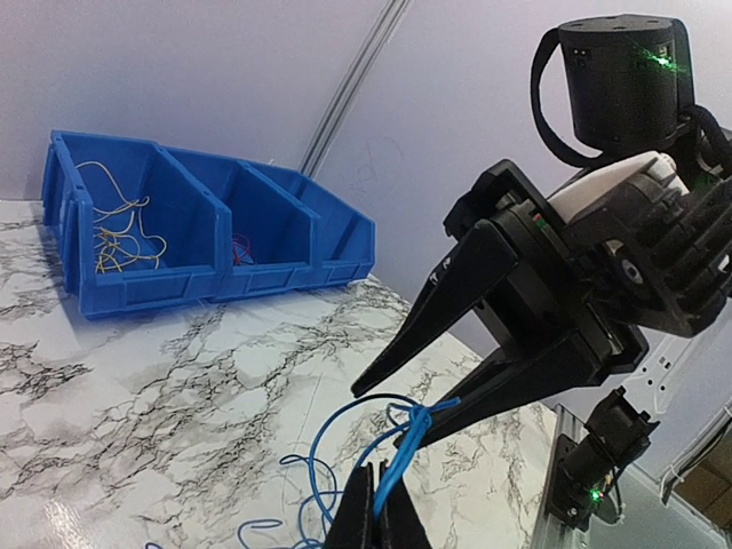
The way the marble @ x=149, y=426 must go, vertically in the frame, to land at the blue plastic three-compartment bin @ x=178, y=214 is up.
the marble @ x=149, y=426 is the destination; in depth from the camera, the blue plastic three-compartment bin @ x=178, y=214 goes closer
To align with the gripper, the marble @ x=149, y=426 must be shifted in the image frame to the right.
Keeping the gripper fixed, to line up with it the blue plastic three-compartment bin @ x=178, y=214 would have to be pushed in this view to the right.
